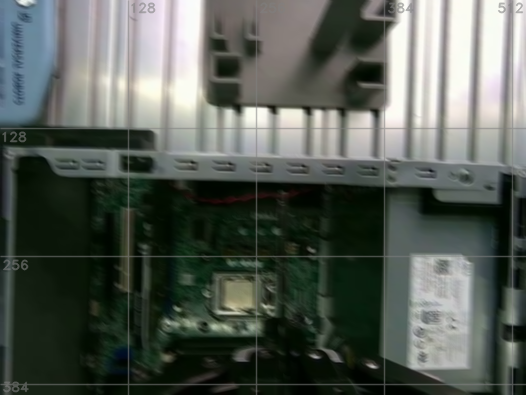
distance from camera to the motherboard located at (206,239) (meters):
0.35
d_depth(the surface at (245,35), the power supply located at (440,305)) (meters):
0.14
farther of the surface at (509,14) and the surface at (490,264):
surface at (509,14)
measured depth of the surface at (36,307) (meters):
0.25
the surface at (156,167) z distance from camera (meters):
0.19
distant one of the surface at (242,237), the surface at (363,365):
surface at (242,237)
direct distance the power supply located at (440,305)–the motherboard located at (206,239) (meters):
0.23
